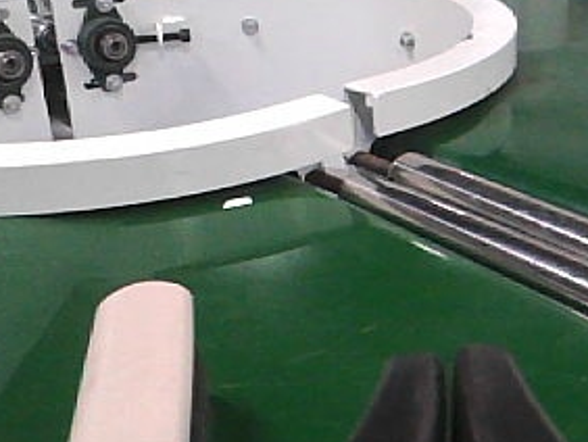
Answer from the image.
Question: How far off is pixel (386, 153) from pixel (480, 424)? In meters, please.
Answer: 0.625 meters

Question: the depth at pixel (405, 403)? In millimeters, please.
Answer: 103 millimeters

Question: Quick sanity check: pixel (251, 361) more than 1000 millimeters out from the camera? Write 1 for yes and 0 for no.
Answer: 0

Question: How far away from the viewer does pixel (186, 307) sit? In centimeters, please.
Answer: 41.3 centimeters

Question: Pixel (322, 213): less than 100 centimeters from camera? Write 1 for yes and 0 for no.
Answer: 1

